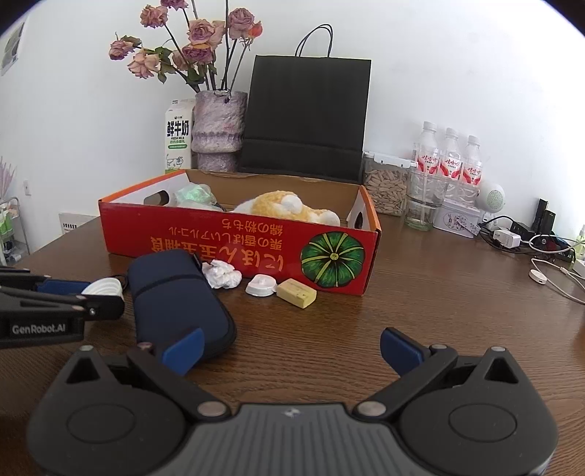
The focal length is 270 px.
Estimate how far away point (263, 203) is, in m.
0.251
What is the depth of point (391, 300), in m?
0.260
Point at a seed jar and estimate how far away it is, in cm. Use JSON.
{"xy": [386, 185], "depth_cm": 51.3}
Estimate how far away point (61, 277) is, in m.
0.232
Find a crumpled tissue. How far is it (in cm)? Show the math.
Pixel: (222, 275)
Opposite edges: (222, 260), (222, 288)
Size in the image = 288 - 260 = 28 px
Real size ≈ 2.5 cm
Depth = focal length × real size / size in the image = 270 × 2.5 / 28 = 24.1 cm
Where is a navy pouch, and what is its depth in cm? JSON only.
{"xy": [179, 297], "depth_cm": 18.8}
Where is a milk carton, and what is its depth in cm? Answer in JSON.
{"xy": [178, 137], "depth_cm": 55.9}
